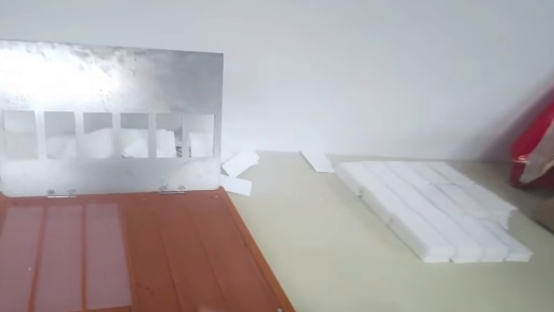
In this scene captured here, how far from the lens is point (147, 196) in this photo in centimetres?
42.0

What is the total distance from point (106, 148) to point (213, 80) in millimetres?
186

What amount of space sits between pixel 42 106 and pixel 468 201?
64.9cm

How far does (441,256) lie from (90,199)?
1.528 feet

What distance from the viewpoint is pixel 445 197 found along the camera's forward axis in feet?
2.05

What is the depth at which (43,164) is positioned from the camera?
0.35 m

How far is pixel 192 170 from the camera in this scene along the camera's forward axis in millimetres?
451

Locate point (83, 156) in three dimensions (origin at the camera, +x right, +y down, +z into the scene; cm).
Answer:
(-24.0, -0.3, 37.7)

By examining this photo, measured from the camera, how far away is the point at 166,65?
42.3 cm

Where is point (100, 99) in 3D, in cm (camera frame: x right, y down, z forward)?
(-21.5, -9.6, 38.2)

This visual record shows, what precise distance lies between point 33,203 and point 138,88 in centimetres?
23.5

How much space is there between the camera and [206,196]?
0.46 metres

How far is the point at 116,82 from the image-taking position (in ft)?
1.28

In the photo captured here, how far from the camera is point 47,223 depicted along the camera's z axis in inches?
12.75

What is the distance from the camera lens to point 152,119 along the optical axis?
0.41m

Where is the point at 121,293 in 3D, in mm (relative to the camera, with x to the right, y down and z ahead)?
(-144, 175, 278)
